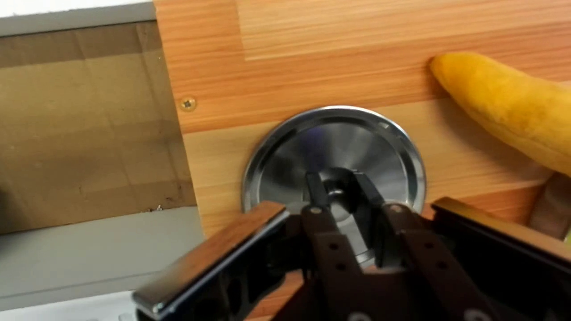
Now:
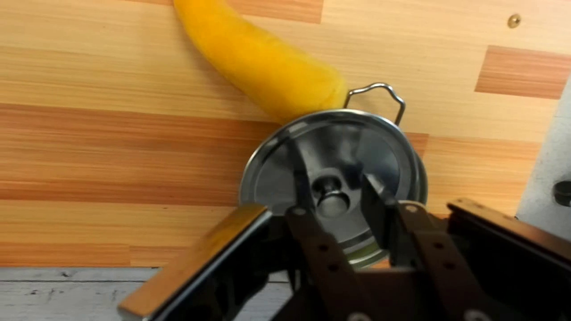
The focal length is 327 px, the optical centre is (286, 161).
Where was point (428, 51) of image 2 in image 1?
out of view
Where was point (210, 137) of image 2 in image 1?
hidden
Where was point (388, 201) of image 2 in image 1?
on the gripper
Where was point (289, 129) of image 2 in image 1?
moved
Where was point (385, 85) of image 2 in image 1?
out of view
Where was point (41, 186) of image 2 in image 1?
hidden
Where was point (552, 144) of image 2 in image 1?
out of view
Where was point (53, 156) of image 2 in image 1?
hidden
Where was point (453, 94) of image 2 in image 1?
out of view
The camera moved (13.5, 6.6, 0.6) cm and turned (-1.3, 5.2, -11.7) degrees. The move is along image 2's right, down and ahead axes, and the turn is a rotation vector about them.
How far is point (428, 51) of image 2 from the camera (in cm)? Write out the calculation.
Match in image 1: out of view, so can't triangulate
Estimated depth ~ 19.9 cm
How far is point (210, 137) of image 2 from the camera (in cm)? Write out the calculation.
Match in image 1: hidden, so can't triangulate
Estimated depth ~ 20.4 cm
